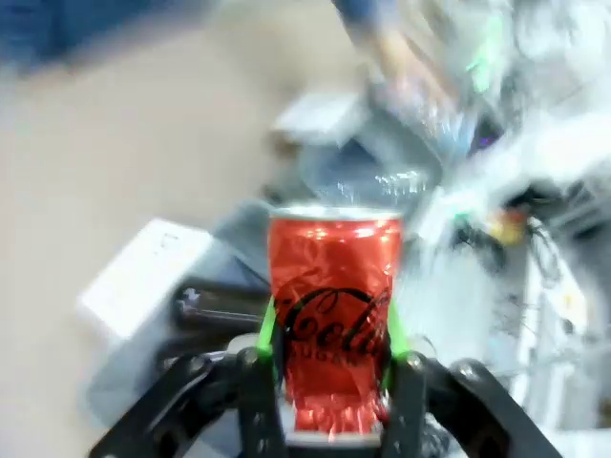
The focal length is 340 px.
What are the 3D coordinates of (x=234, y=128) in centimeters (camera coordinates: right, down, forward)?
(-12.7, -19.1, 52.6)

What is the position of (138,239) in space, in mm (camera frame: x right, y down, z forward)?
(-209, -8, 380)

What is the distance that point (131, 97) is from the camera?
445 mm

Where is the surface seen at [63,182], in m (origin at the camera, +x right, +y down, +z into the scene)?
(-0.319, -0.082, 0.356)

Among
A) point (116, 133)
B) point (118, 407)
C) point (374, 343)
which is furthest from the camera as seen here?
point (116, 133)

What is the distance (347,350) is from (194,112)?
19.21 inches

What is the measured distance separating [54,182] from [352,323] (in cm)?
42.6

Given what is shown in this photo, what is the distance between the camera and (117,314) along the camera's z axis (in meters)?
0.332

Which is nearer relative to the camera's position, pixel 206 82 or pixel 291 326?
pixel 291 326

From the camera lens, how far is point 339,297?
0.407 feet

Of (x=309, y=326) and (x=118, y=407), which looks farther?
(x=118, y=407)

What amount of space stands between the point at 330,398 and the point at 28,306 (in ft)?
1.172

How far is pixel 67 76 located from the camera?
1.293 ft

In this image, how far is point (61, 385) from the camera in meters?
0.275

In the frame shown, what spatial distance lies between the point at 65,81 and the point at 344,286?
1.799ft

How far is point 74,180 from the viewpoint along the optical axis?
36.5 centimetres

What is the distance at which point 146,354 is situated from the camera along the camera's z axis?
33.6 cm

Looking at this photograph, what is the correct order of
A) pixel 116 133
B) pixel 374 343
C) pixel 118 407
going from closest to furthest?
pixel 374 343, pixel 118 407, pixel 116 133

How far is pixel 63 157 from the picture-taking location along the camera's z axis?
36.5 centimetres

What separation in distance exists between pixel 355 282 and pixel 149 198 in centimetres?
37.6

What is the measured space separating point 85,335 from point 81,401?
0.073 meters

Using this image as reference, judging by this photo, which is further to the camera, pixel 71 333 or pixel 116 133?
pixel 116 133

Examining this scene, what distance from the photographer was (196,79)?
1.700 ft
